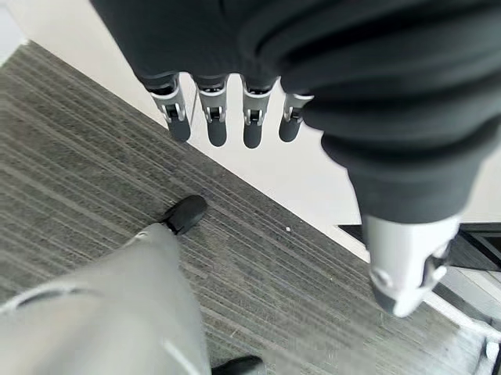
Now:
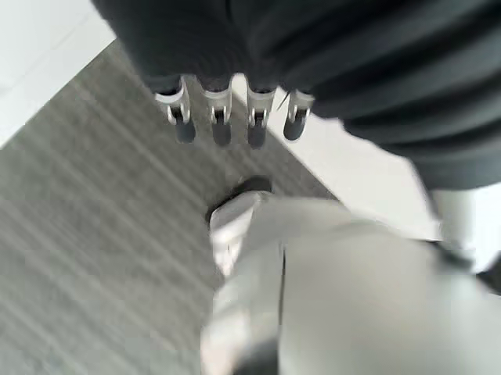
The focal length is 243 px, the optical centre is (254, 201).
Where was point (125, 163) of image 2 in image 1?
[16, 229]
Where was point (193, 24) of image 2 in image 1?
on the gripper
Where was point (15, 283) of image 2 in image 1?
out of view
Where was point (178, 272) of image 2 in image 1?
hidden
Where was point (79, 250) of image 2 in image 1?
out of view
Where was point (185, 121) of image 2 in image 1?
on the gripper
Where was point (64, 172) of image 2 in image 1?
out of view
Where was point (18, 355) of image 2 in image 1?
out of view
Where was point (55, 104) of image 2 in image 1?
out of view
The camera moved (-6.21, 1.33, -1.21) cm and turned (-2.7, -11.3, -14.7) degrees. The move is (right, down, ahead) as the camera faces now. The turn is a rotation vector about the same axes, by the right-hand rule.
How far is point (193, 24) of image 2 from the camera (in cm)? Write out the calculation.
Match in image 1: it moves with the camera, so can't triangulate
Estimated depth ≈ 6.3 cm
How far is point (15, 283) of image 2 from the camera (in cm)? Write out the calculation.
Match in image 1: out of view, so can't triangulate
Estimated depth ≈ 56.2 cm
